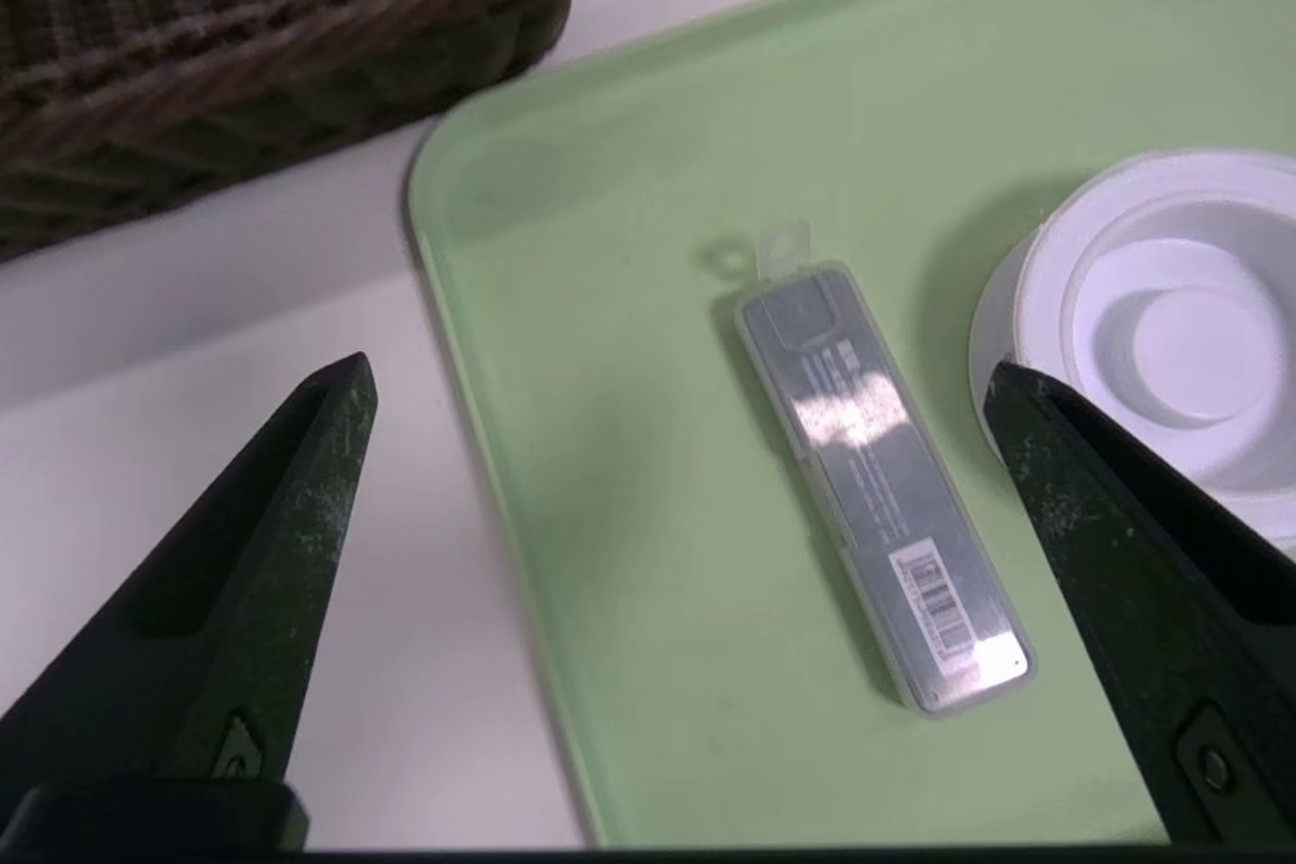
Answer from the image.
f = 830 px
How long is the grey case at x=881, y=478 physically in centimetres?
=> The physical length of the grey case at x=881, y=478 comes to roughly 12.4 centimeters.
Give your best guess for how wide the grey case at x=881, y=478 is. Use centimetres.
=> The true width of the grey case at x=881, y=478 is 3.4 centimeters.
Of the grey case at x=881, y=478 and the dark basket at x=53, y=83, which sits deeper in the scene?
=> From the camera's viewpoint, the farther of the grey case at x=881, y=478 and the dark basket at x=53, y=83 is the grey case.
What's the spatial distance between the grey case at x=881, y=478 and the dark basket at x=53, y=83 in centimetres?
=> A straight line from the grey case at x=881, y=478 to the dark basket at x=53, y=83 would be 21.4 centimeters long.
